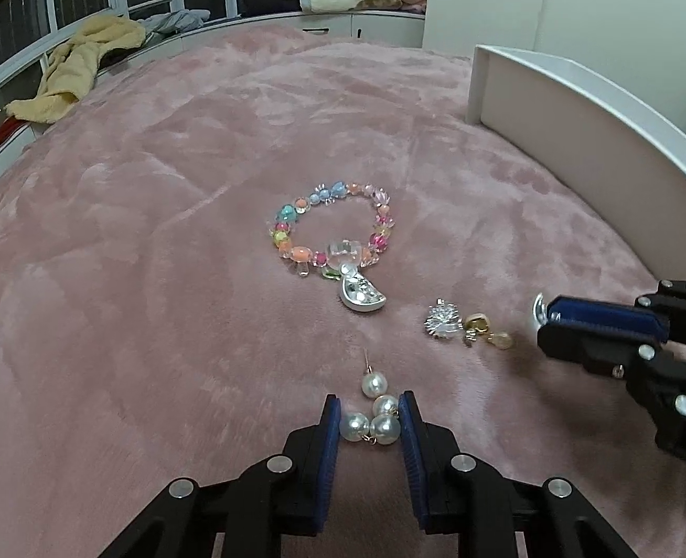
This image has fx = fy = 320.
farther from camera: the surface at [227, 342] than the surface at [449, 155]? (Y/N)
N
Range to the surface at [274, 263]?
0.172 m
What distance separates the surface at [344, 139] from the camera?
0.254 m
Can you tell how far the surface at [349, 332] is from the camera?
0.150 m
Camera distance of the surface at [139, 321]?
0.145 m
